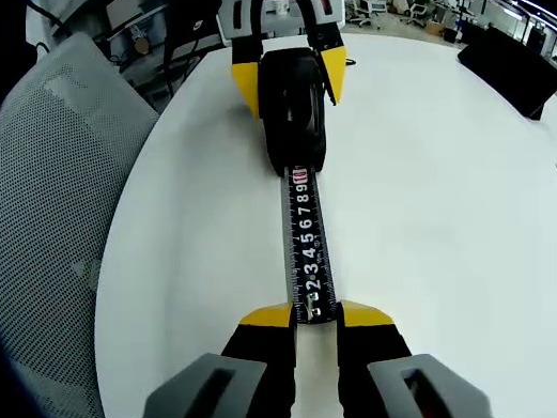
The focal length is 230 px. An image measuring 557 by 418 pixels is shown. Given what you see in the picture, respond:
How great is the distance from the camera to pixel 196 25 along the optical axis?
0.711 m

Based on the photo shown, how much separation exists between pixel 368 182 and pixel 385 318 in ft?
0.372

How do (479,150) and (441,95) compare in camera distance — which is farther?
(441,95)

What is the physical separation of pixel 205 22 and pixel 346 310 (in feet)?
3.627

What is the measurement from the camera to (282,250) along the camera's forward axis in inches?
5.92

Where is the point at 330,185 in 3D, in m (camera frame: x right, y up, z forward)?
(0.041, 0.018, 0.172)

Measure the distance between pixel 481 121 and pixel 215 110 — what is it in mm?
354

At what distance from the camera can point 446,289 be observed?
0.373ft

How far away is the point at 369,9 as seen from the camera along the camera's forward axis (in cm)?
223.9

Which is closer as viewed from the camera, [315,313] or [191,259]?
[315,313]

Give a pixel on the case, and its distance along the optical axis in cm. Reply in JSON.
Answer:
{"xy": [293, 107], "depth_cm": 14.3}

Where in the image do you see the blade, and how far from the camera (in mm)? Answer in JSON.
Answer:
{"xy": [307, 245], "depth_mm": 132}

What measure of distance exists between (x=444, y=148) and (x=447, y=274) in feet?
0.433

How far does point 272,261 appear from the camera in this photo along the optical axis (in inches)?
5.81

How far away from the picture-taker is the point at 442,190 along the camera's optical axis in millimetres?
152

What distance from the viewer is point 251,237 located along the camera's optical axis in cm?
15.9

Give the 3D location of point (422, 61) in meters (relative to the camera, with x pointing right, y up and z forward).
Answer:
(0.262, 0.279, 0.294)

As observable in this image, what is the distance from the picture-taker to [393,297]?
0.120m

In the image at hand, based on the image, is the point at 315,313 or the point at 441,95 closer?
the point at 315,313
